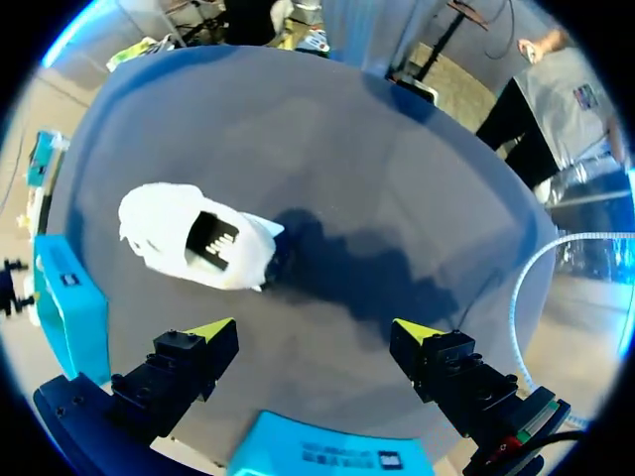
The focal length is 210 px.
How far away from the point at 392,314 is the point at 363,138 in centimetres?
27.0

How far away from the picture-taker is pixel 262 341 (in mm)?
281

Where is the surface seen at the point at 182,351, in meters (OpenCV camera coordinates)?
(-0.052, 0.042, 0.061)

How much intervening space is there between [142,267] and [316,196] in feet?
1.079

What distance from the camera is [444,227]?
28.7cm

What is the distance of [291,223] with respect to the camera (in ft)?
0.932

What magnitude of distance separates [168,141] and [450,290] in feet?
1.837

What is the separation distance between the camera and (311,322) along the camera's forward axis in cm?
28.2

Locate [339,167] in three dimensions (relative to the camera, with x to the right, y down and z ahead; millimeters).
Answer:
(35, -109, 286)

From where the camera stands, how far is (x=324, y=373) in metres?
0.281

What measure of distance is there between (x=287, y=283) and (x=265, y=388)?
7.47 inches

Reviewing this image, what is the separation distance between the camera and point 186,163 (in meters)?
0.284

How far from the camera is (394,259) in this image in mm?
285

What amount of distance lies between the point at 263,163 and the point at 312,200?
0.092 m

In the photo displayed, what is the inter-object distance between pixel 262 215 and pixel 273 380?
10.15 inches

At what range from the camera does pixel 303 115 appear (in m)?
0.287

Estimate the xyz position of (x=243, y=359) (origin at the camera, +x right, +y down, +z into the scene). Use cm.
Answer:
(-11.3, 18.3, 28.0)

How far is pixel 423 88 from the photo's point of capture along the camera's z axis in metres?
0.738
